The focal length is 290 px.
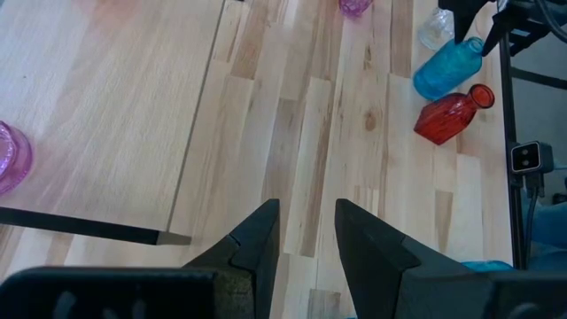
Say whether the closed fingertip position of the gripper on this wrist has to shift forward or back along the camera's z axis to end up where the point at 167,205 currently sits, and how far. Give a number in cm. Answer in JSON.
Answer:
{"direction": "forward", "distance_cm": 13.8}

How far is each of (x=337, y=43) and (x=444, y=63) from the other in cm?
17.4

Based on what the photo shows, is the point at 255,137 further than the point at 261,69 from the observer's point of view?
No

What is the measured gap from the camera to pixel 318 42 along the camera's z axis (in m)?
0.49

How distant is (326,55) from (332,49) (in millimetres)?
18

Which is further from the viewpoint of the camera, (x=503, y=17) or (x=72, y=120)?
(x=503, y=17)

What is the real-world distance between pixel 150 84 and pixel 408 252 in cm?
27.7

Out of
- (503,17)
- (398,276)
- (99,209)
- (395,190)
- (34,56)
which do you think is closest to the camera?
(398,276)

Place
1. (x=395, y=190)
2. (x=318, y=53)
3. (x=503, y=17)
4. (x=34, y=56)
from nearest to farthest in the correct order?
1. (x=34, y=56)
2. (x=503, y=17)
3. (x=395, y=190)
4. (x=318, y=53)

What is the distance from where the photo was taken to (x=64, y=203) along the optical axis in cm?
23.4

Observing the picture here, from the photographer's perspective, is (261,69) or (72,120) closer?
(72,120)

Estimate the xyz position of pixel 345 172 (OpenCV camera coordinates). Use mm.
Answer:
(92, 16, 440)

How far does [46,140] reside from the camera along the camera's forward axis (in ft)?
0.80

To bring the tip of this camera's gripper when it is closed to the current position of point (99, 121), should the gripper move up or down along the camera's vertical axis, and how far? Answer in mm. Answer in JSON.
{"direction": "up", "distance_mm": 55}

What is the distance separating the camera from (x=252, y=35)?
0.48 meters

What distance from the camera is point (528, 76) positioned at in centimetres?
174.4

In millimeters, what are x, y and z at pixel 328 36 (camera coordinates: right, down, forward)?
(75, -219, 500)

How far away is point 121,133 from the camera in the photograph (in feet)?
0.84

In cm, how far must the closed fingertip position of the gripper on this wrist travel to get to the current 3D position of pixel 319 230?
31.3

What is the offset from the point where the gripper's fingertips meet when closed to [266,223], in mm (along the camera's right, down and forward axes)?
(-16, -1, -27)

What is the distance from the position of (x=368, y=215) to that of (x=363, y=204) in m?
0.36

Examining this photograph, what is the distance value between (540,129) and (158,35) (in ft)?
6.92

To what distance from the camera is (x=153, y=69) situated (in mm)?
278

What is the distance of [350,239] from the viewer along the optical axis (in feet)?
0.29

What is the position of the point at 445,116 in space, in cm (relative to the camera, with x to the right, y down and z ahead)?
(24.0, -6.9, 42.9)

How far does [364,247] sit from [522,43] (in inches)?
38.56

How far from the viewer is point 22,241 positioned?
1.146 feet
